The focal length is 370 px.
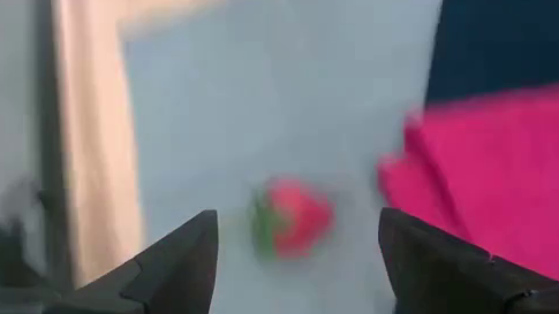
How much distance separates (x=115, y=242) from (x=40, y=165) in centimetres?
7.8

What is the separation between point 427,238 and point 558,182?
12.1cm

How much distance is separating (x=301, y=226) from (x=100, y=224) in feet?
0.376

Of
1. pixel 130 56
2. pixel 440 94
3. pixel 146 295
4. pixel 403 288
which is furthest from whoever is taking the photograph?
pixel 130 56

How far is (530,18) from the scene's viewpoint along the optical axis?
0.206m

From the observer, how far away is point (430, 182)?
0.170 meters

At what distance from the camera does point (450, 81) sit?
0.200m

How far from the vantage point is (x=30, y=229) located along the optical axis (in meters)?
0.194

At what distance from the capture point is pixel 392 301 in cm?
16.7

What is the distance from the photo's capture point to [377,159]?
193 mm

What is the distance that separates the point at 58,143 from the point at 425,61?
227 millimetres

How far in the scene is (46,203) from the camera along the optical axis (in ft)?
0.708

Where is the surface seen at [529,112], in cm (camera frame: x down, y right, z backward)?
(-2.1, 11.6, -17.9)

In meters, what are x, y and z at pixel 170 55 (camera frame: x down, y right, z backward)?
(-0.066, -0.072, -0.243)

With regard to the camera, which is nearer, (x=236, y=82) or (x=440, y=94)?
(x=440, y=94)

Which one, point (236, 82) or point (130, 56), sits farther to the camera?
point (130, 56)

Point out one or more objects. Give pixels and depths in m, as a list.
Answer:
- strawberry (291, 217): 0.179 m

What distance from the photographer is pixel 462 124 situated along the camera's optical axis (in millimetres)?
178
